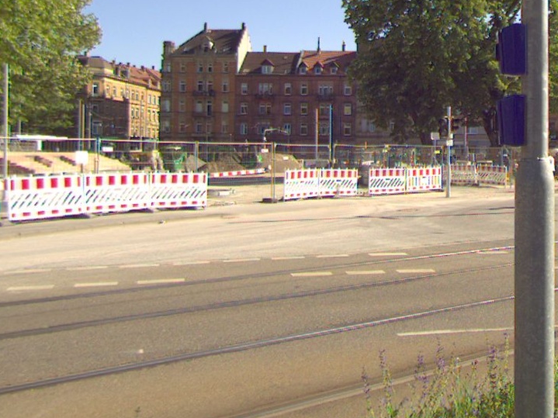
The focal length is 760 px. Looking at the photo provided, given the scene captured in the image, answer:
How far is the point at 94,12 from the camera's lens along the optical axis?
42.1 metres

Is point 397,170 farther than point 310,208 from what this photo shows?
Yes

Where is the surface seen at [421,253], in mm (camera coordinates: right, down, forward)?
(2081, 628, 11059)

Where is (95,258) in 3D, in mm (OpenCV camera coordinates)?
(-2474, 642, 11406)

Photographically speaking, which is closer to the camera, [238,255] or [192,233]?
[238,255]

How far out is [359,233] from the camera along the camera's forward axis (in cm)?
1405

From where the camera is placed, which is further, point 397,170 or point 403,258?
point 397,170

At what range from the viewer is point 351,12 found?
54.6 m

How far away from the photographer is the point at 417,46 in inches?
1889

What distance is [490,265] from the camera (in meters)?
9.77

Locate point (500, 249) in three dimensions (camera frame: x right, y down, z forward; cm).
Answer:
(336, 62, 1131)

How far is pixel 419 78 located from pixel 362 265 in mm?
42072

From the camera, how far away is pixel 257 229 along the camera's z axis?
49.6 feet

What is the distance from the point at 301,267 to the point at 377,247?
2.19 metres

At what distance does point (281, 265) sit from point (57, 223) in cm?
873

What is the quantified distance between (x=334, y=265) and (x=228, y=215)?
973 cm

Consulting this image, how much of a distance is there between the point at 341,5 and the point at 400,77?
7.93 meters

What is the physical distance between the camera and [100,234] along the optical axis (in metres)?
15.4

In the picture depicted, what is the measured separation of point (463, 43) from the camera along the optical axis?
47340mm

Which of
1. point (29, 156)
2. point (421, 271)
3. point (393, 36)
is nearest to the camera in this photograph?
point (421, 271)

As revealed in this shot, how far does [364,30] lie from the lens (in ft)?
175

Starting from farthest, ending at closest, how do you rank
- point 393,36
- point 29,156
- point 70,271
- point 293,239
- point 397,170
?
point 29,156 → point 393,36 → point 397,170 → point 293,239 → point 70,271

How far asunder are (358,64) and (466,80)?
946 cm
